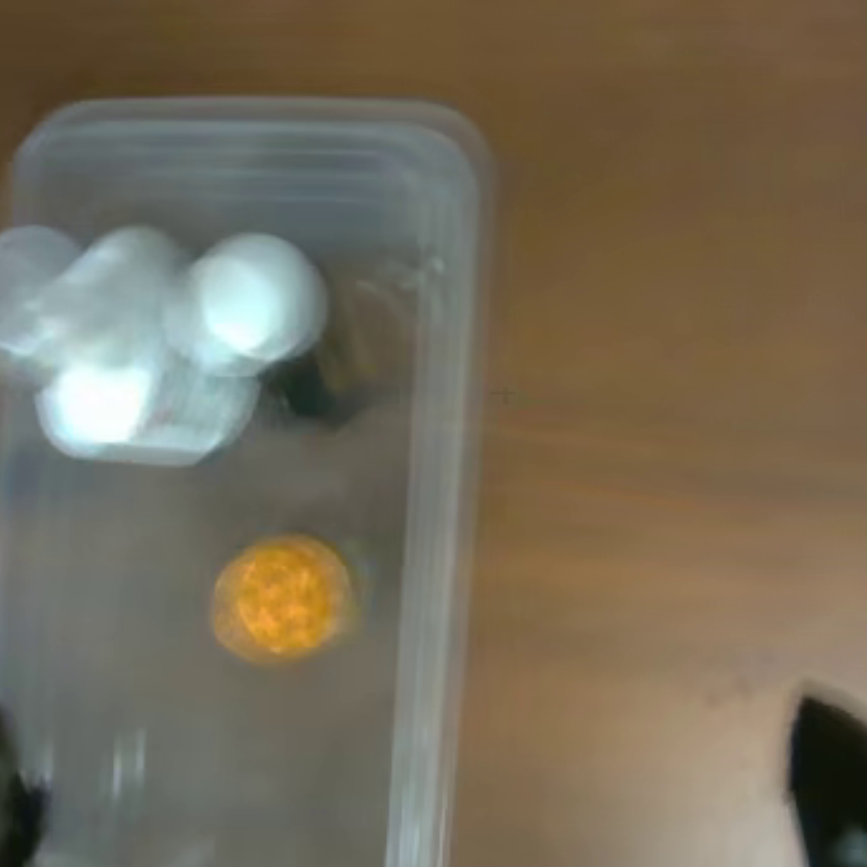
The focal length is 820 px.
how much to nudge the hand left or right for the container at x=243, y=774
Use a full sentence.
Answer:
Measured sideways from the fingers, the position of the container at x=243, y=774 is 5.1cm left.
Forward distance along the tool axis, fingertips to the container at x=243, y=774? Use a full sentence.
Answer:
Along the tool axis, the container at x=243, y=774 sits beyond the tool tip by 17.0cm.
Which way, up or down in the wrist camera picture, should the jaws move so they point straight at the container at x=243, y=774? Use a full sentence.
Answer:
Judging by the wrist camera, the tool tip reaches alignment with the container at x=243, y=774 by moving down.
